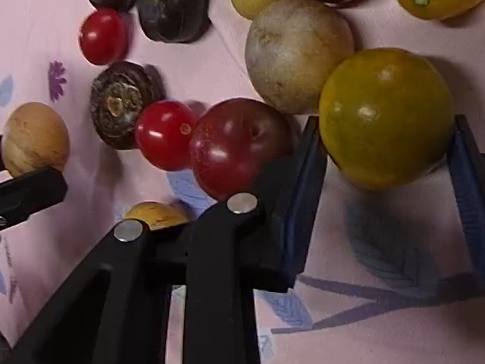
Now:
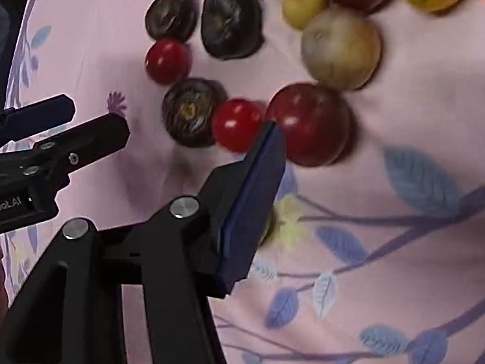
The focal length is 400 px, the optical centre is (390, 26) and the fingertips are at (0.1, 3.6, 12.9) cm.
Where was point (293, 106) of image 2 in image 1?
[223, 135]
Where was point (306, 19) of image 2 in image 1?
[256, 8]
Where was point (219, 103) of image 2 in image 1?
[149, 102]
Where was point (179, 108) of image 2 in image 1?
[105, 101]
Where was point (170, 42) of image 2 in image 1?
[108, 13]
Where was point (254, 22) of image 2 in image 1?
[199, 0]
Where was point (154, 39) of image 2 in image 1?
[94, 6]
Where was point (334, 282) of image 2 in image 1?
[272, 341]
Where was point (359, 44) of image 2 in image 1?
[321, 57]
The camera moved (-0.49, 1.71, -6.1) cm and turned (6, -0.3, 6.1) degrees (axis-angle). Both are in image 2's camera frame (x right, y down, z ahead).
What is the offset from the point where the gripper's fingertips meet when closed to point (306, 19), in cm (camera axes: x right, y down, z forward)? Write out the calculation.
Same point in image 1: (256, 8)
Lens distortion: small
With the camera's turn undone = (256, 8) rotated by (-6, 0.3, -6.1) degrees = (259, 64)
Disparity in x = 259 − 306 = -47 px
Pixels from centre = 259 − 390 = -131 px
Depth = (focal length × move right − pixels from centre × move ahead) / disparity = (400 × (-0.49) − (-131) × (-6.1)) / (-47) = (-196 − 799.1) / (-47) = -995.1 / (-47) = 21.2 cm
Right of the camera = (x − centre x) × depth / focal length = (306 − 390) × 21.2 / 400 = -4.5 cm
Down from the camera = (y − centre y) × depth / focal length = (19 − 26) × 21.2 / 400 = -0.4 cm
Offset = (right, down, depth) − fingertips = (-4.5, -0.4, 21.2) − (0.1, 3.6, 12.9) = (-4.6, -4.0, 8.3) cm
If I closed now, would that point be between the fingertips? no
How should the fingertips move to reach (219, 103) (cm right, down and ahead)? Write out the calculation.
Same point in image 1: (149, 102)
Lens distortion: too large to triangulate
Estimated depth ≈ 21.7 cm
Right of the camera ≈ -10.0 cm
Down from the camera ≈ 4.5 cm
Offset = (right, down, depth) − fingertips = (-10.0, 4.5, 21.7) − (0.1, 3.6, 12.9) = (-10.1, 0.9, 8.8) cm
If I closed now, would that point be between the fingertips? no
